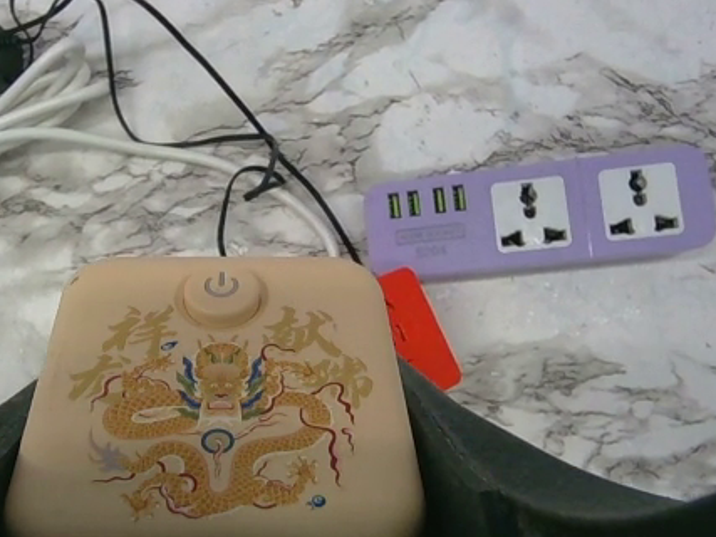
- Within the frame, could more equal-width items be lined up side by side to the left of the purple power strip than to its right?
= yes
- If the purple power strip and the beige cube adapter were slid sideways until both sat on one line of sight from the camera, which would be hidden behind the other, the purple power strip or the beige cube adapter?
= the purple power strip
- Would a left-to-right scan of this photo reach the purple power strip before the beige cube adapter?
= no
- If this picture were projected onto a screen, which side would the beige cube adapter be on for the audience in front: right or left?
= left
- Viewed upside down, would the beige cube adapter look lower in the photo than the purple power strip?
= no
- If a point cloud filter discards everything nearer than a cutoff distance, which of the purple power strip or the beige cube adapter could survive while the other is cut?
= the purple power strip
